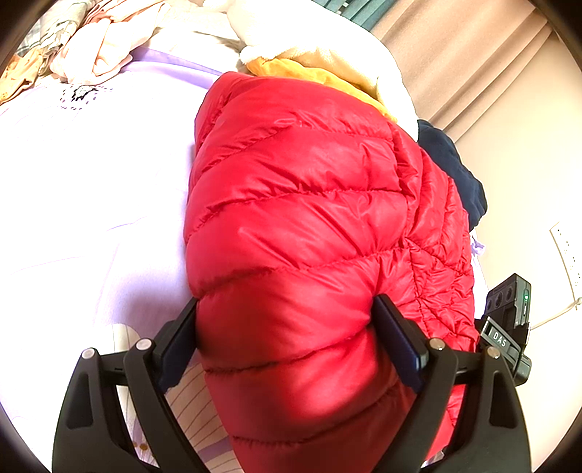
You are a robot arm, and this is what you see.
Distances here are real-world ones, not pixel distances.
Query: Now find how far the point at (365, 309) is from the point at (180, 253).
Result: 5.7 inches
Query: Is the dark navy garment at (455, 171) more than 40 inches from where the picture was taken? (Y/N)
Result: N
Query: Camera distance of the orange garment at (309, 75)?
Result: 12.3 inches
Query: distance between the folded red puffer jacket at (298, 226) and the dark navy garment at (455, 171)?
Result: 24.4 inches
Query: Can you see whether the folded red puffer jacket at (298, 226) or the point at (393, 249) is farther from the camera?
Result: the point at (393, 249)
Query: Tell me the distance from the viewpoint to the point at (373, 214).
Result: 4.0 inches
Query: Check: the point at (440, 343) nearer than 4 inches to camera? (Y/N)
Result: Y
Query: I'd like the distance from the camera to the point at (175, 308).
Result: 5.7 inches
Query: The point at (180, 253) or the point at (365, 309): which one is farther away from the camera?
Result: the point at (180, 253)
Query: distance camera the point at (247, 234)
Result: 3.2 inches
